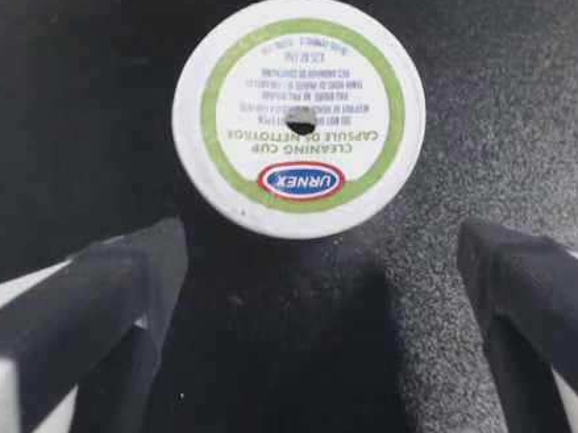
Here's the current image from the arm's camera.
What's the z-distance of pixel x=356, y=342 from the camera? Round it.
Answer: 19 centimetres
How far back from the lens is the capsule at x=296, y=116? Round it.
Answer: 16 centimetres
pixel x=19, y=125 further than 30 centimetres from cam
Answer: No
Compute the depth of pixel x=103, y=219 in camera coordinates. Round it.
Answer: 20 centimetres
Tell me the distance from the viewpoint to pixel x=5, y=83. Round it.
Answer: 21 centimetres
